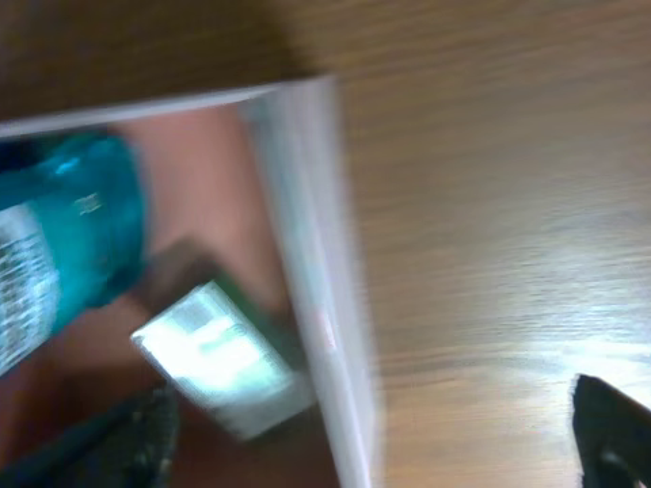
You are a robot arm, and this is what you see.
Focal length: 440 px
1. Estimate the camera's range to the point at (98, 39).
Around 0.205 m.
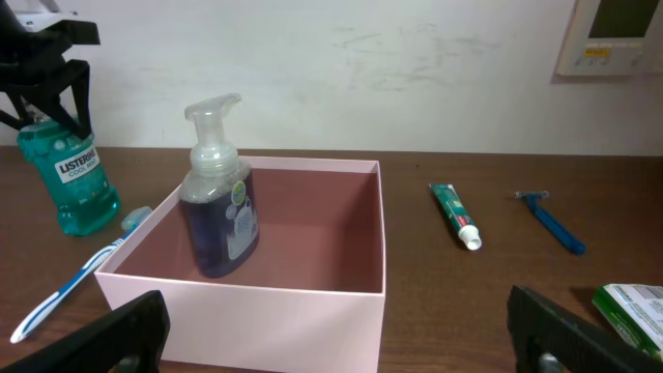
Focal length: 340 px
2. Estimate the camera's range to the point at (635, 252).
Around 0.374 m.
